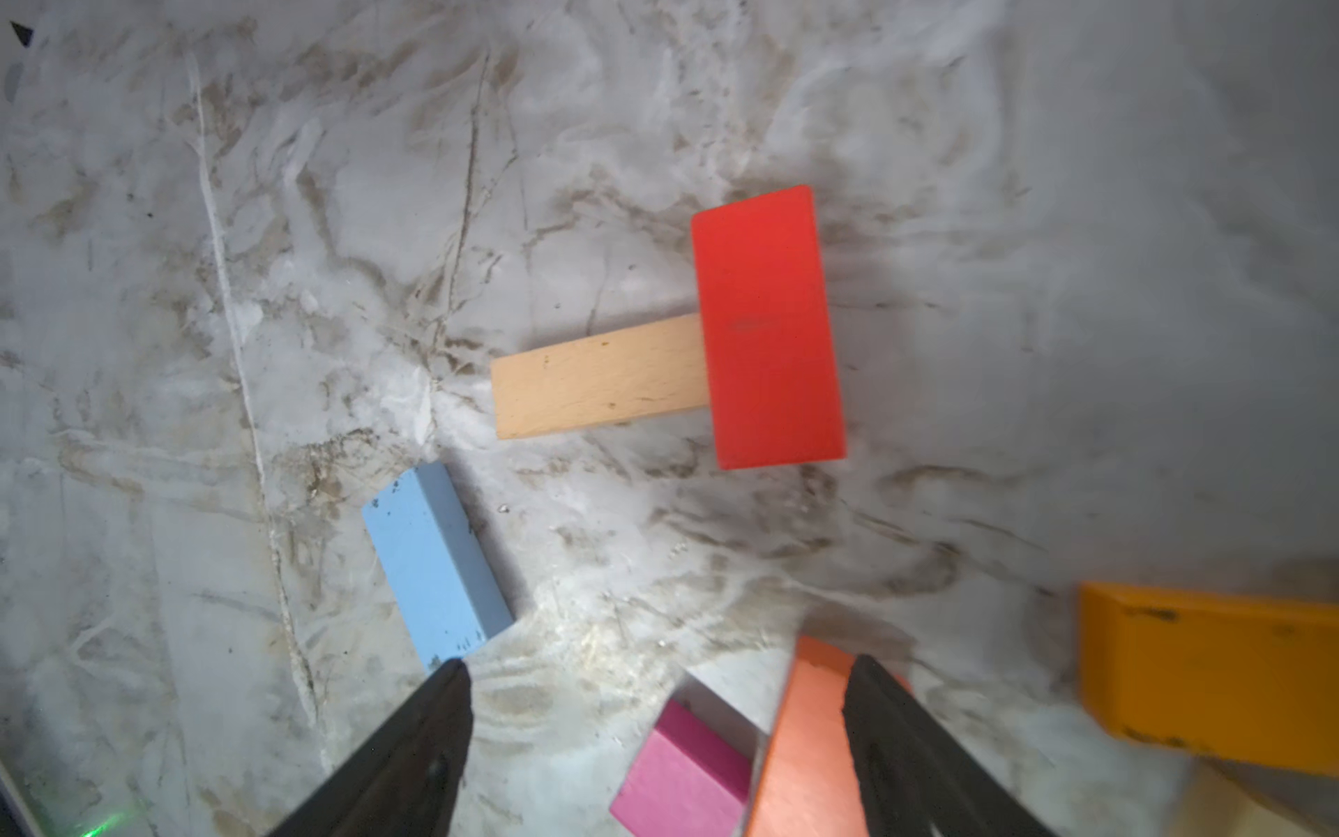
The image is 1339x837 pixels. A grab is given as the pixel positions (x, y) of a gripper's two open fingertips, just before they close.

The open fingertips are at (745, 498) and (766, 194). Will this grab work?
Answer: Yes

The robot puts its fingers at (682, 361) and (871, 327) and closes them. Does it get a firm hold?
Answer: Yes

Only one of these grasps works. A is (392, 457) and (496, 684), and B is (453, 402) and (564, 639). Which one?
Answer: A

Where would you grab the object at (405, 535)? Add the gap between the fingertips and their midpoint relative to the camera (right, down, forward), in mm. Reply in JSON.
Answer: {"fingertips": [[363, 539], [538, 584]], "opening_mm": 78, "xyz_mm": [-77, 49, 169]}

